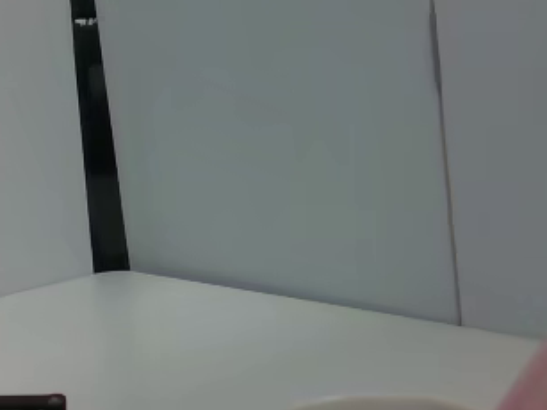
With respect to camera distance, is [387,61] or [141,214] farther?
[141,214]

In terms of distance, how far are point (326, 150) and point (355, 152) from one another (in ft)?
0.092

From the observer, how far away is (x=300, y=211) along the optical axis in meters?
0.810

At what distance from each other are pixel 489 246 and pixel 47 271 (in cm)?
43.6

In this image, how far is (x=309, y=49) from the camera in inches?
30.35

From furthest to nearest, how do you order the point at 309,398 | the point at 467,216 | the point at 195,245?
the point at 195,245 > the point at 467,216 > the point at 309,398

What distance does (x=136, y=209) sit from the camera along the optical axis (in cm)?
97.5

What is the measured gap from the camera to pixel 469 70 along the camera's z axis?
67.1cm

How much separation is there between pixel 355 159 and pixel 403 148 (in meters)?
0.045

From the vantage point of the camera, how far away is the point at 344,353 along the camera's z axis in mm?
670

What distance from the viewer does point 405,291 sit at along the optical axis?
0.746 m

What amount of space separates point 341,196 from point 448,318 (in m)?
0.115

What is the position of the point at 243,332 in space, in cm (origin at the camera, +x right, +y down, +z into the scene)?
(-2.1, 8.7, 73.9)

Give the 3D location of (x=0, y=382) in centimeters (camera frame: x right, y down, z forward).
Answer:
(-16.9, 11.0, 66.5)

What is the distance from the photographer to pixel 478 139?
677mm

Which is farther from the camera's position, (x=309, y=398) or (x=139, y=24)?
(x=139, y=24)

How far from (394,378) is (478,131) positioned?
0.166 metres

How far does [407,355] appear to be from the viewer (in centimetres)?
65.5

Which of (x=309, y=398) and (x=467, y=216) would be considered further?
(x=467, y=216)

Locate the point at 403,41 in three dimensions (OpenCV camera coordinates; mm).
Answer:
(84, -106, 705)

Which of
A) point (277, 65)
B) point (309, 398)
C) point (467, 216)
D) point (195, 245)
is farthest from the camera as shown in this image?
point (195, 245)

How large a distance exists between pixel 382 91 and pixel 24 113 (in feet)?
1.168

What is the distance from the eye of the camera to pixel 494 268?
68.6cm
